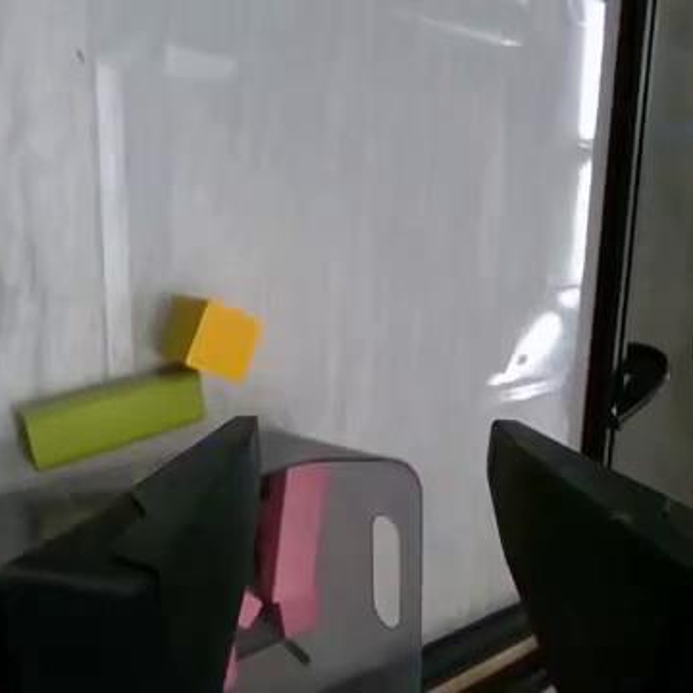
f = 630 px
Operator: If you stood beside the camera facing the same way as the lens, which side is the yellow cube at pixel (214,333) on, left or right?
A. left
B. right
Robot: A
Operator: Which side of the frame should the arm head for if it wants to touch the yellow cube at pixel (214,333): right or left?
A. right
B. left
Robot: B
